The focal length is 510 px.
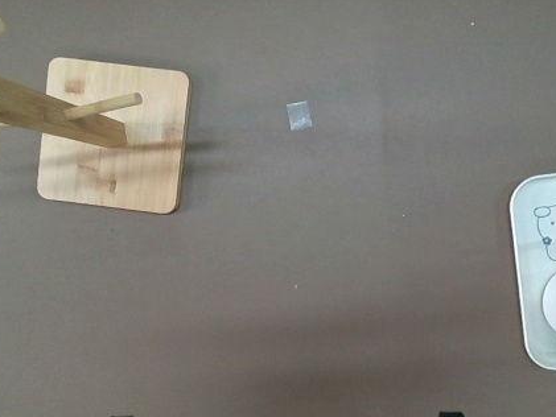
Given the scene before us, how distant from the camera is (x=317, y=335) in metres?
0.577

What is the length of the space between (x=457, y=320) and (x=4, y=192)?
54.1cm

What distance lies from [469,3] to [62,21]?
45.7 cm

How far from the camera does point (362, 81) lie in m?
0.569

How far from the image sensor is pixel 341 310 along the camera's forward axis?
1.881ft

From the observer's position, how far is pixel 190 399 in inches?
23.42

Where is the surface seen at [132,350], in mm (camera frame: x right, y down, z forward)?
(-168, 166, 603)

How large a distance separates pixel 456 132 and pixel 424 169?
5.4 centimetres

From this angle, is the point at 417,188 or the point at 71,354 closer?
the point at 417,188

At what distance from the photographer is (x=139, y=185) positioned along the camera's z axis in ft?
1.954

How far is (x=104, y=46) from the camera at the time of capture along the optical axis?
0.604 m

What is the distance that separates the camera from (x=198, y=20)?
590mm

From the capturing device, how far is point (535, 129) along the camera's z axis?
1.793 feet

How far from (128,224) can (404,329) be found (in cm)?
33.7

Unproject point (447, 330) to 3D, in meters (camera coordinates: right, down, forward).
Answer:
(0.191, 0.138, 0.559)

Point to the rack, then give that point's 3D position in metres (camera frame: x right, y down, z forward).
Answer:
(114, 153), at (-0.184, -0.061, 0.599)

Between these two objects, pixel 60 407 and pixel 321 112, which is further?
pixel 60 407
